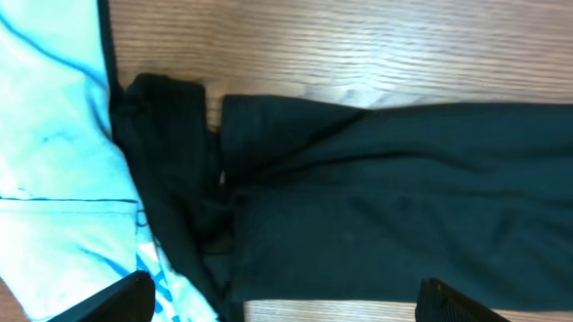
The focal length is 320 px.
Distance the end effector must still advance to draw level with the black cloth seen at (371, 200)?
18.0 centimeters

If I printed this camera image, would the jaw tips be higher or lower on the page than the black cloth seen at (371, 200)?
Lower

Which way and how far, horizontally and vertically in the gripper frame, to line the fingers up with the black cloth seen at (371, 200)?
Right 7.7 centimeters, down 7.5 centimeters

